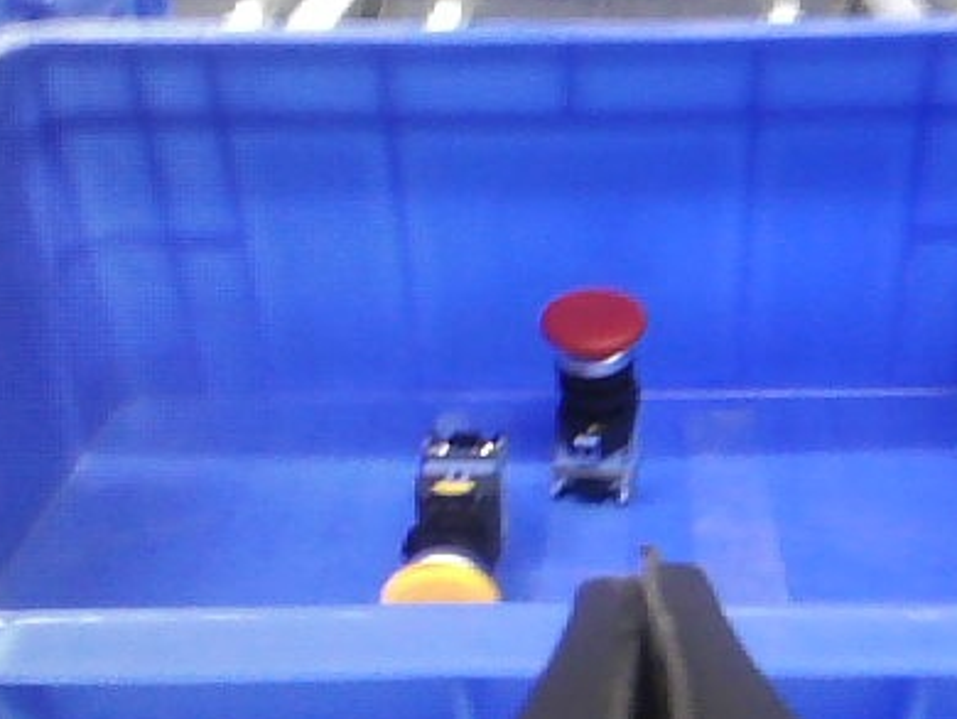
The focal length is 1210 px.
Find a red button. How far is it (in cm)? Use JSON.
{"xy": [592, 327], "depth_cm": 42.8}
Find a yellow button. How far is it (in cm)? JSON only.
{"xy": [445, 577], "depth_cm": 38.5}
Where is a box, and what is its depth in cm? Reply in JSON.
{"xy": [506, 644], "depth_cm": 17.8}
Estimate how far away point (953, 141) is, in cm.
45.9
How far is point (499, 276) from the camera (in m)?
0.488
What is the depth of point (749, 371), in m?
0.511
